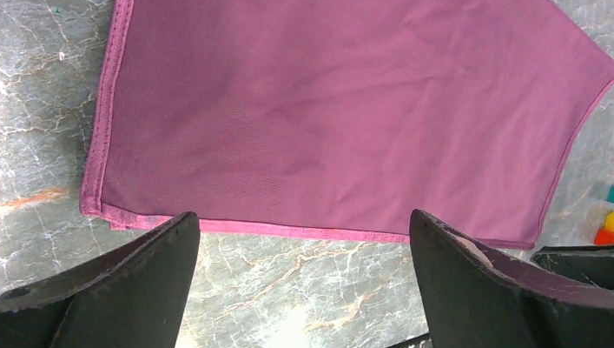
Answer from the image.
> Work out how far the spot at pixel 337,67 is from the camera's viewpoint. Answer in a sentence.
Measured from the camera, the spot at pixel 337,67 is 243 mm away.
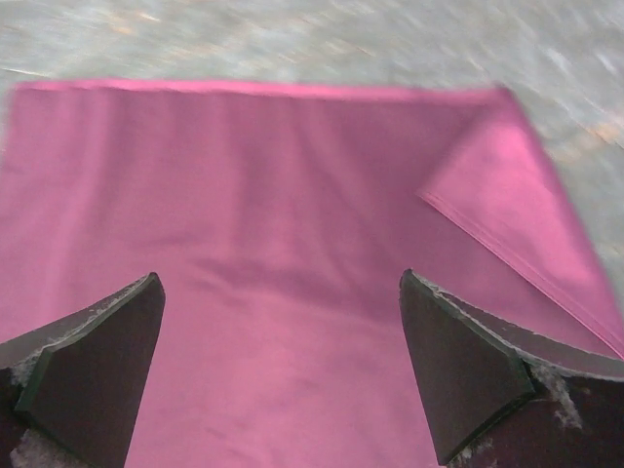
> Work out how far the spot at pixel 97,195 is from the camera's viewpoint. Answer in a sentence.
Measured from the camera, the spot at pixel 97,195 is 318 mm away.
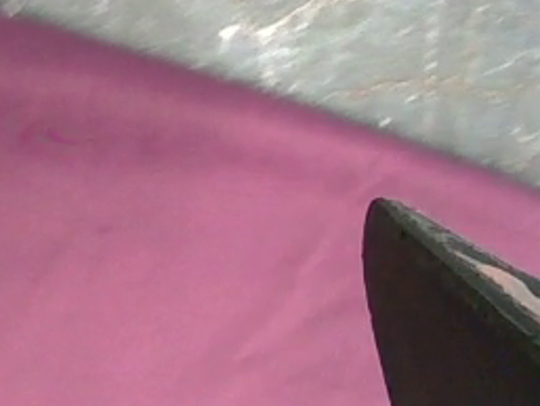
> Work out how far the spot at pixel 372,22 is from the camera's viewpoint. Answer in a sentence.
Measured from the camera, the spot at pixel 372,22 is 274 mm away.
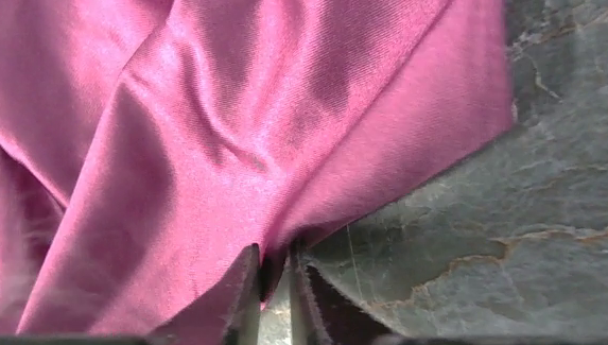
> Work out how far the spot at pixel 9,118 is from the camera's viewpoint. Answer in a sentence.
Measured from the camera, the spot at pixel 9,118 is 185 mm away.
